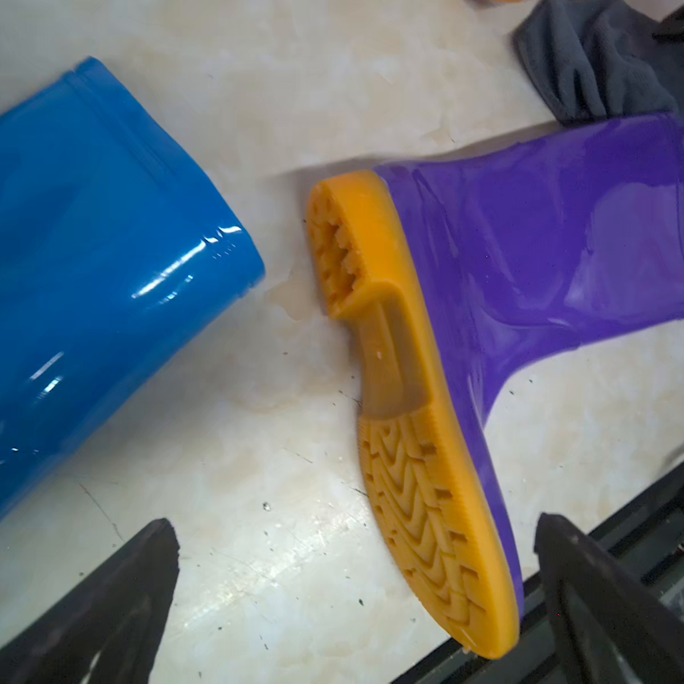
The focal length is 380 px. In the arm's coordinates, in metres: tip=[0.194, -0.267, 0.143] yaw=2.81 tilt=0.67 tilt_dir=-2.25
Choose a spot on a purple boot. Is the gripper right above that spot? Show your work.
Purple boot: pixel (523, 252)
Spot straight below the gripper: (291, 460)
Offset right in the image ~ 0.142 m
Offset up in the image ~ 0.118 m
Image right, in the arm's axes = (cos(yaw), sin(yaw)) = (cos(2.81), sin(2.81)) = (-0.946, 0.326)
Image up, in the arm's axes = (-sin(yaw), cos(yaw)) = (-0.326, -0.946)
Move = offset right * image right + offset up * image up = 0.142 * (-0.946, 0.326) + 0.118 * (-0.326, -0.946) = (-0.173, -0.065) m
Goal = tip + move = (0.194, -0.267) + (-0.173, -0.065) = (0.021, -0.332) m
Length of the move = sqrt((-0.173)**2 + (-0.065)**2) = 0.185 m
Lined up (within 0.02 m)? 0.185 >= 0.02, so no
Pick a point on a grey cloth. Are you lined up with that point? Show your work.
Grey cloth: pixel (603, 72)
Spot straight below the gripper: (291, 460)
Offset right in the image ~ 0.232 m
Offset up in the image ~ 0.263 m
Image right, in the arm's axes = (cos(yaw), sin(yaw)) = (cos(2.81), sin(2.81)) = (-0.946, 0.326)
Image up, in the arm's axes = (-sin(yaw), cos(yaw)) = (-0.326, -0.946)
Move = offset right * image right + offset up * image up = 0.232 * (-0.946, 0.326) + 0.263 * (-0.326, -0.946) = (-0.305, -0.173) m
Goal = tip + move = (0.194, -0.267) + (-0.305, -0.173) = (-0.111, -0.440) m
Length of the move = sqrt((-0.305)**2 + (-0.173)**2) = 0.351 m
Lined up (within 0.02 m)? 0.351 >= 0.02, so no
